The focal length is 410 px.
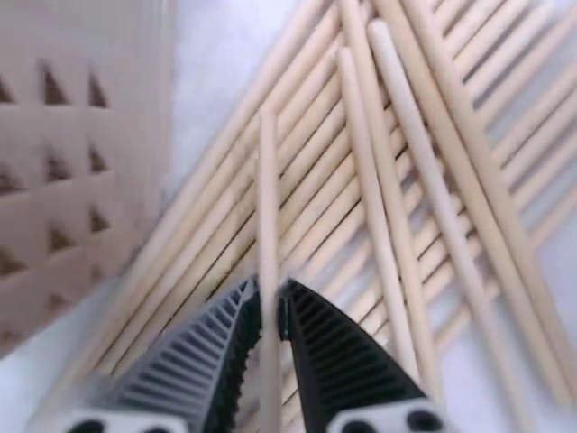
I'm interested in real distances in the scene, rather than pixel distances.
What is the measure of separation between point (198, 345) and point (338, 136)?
0.238 feet

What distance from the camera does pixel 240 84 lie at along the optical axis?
0.419ft

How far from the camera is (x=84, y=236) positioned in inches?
4.03

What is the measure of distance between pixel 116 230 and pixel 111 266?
0.036ft

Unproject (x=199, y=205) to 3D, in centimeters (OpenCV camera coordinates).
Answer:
(-2.6, -0.2, 13.3)

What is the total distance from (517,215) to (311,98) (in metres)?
0.071

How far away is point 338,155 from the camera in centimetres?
12.7

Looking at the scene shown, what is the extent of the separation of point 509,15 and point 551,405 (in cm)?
13.1

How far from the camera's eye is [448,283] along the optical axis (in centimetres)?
13.3

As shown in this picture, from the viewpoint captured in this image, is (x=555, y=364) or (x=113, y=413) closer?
(x=113, y=413)

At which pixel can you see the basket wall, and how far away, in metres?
(54,180), 0.087 metres

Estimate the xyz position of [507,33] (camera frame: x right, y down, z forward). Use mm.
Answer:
(64, -50, 116)

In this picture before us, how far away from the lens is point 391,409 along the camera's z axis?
3.06 inches

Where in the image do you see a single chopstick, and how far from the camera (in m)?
(268, 199), 0.127 m

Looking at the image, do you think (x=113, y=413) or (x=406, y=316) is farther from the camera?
(x=406, y=316)

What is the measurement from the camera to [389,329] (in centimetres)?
14.0

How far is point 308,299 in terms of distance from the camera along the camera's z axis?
0.124m

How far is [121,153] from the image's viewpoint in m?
0.112
